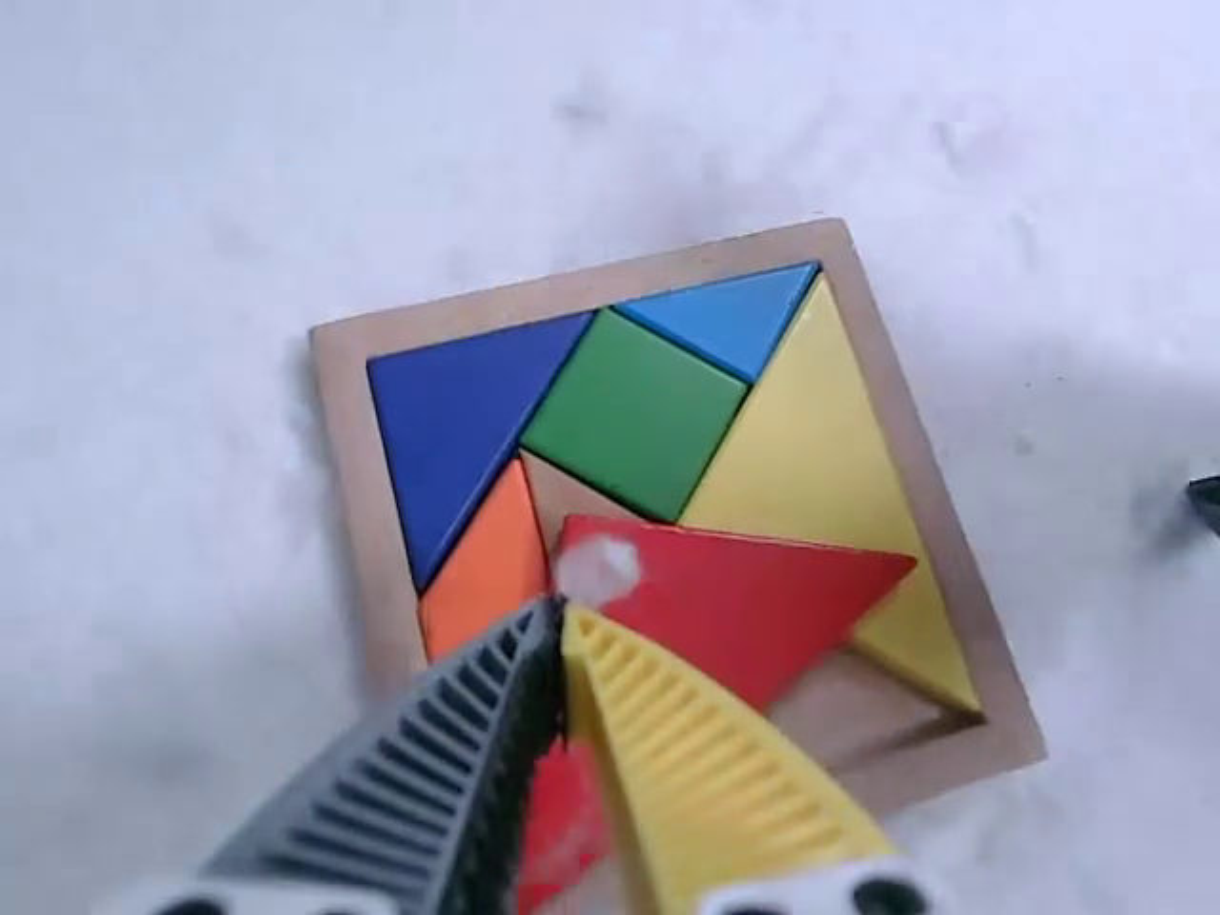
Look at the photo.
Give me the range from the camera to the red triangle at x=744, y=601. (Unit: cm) 16.9
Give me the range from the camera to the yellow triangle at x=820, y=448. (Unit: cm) 18.3
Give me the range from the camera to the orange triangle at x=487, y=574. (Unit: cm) 16.9
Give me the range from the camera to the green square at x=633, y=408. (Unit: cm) 18.0
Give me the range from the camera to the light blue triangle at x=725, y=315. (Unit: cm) 18.9
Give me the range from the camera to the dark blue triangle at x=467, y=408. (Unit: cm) 17.9
